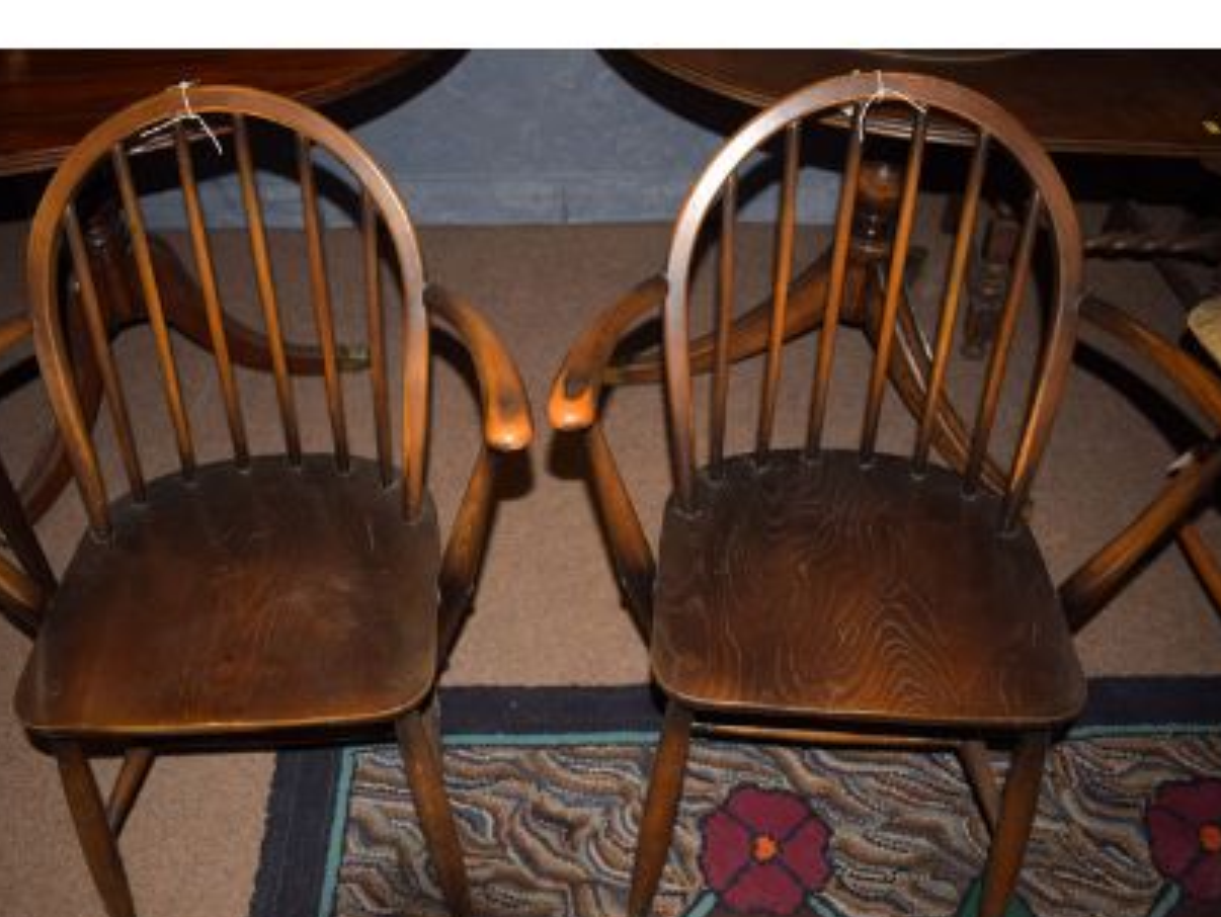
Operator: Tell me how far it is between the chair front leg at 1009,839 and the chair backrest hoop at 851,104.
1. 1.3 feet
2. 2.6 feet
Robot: 2
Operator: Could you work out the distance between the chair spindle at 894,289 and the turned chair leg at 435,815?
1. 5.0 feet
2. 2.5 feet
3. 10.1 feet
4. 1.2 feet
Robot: 2
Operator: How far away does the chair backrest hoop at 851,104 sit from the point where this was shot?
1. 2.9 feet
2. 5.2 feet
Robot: 2
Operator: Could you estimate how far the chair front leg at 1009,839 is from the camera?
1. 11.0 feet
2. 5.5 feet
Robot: 2
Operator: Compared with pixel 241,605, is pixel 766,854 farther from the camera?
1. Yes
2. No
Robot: 1
